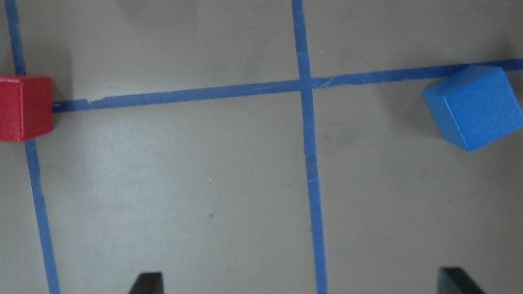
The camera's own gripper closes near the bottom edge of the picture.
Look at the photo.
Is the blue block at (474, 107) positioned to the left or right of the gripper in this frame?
right

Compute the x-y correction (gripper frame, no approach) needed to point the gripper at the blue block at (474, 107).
right: 144 mm; up: 46 mm

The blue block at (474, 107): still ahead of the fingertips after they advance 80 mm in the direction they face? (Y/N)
Y

